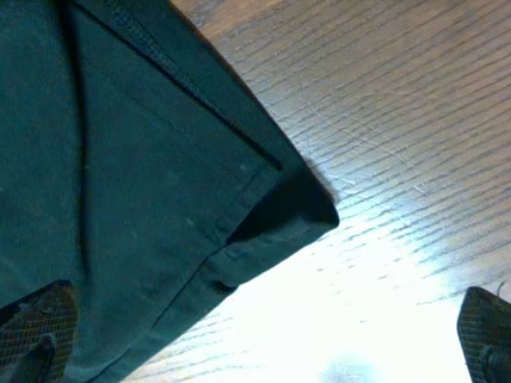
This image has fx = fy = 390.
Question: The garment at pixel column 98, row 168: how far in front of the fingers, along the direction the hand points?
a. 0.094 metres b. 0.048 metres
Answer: a

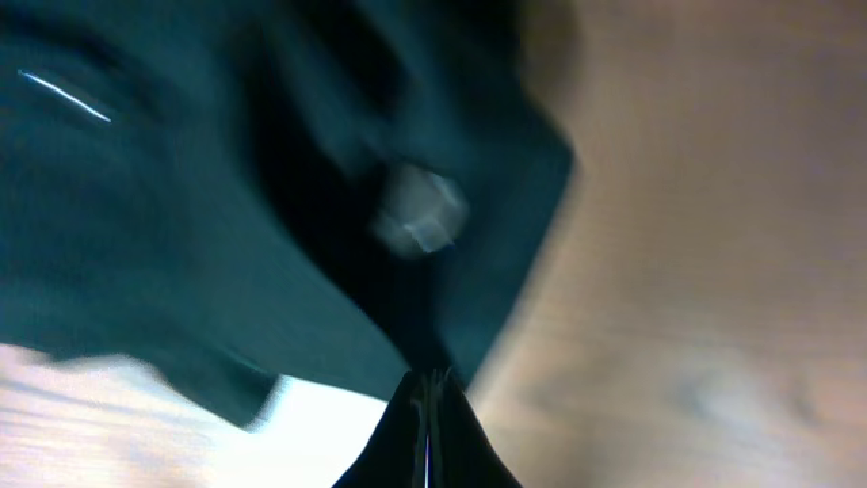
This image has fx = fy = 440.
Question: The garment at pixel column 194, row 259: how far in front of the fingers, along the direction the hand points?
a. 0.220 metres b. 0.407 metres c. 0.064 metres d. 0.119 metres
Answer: d

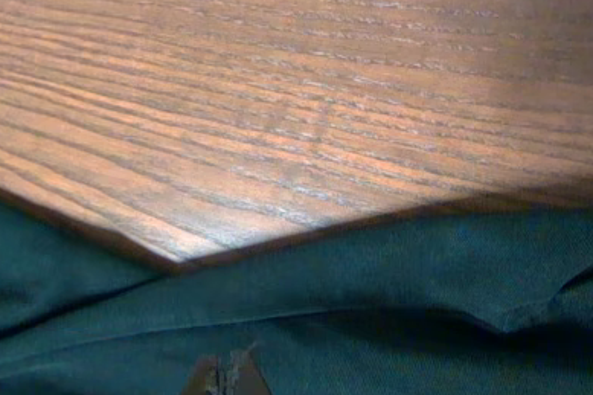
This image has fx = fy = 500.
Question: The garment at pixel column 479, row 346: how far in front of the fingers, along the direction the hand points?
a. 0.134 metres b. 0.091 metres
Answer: b

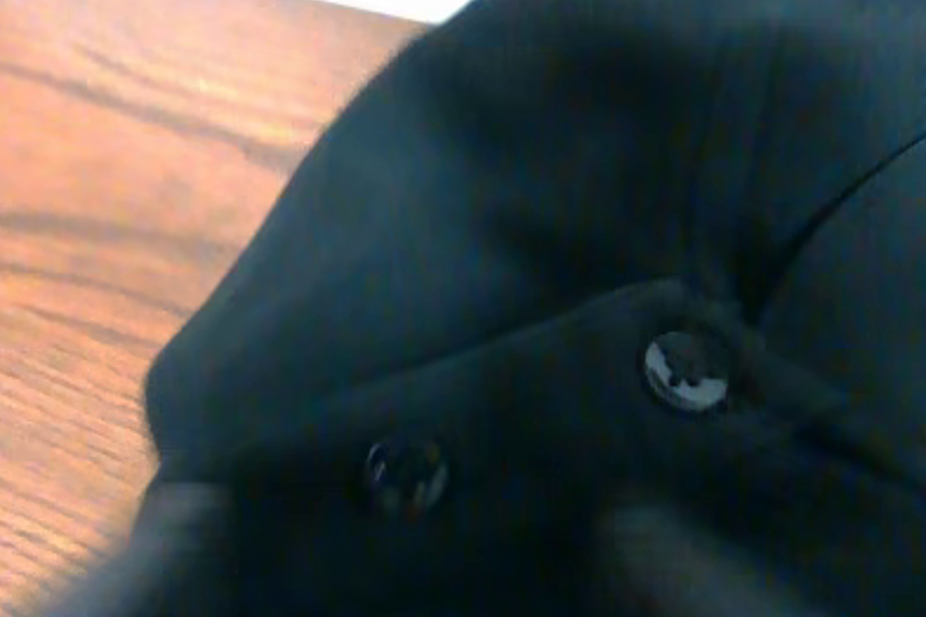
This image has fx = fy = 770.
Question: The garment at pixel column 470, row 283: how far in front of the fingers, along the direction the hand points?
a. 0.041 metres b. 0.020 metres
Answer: a

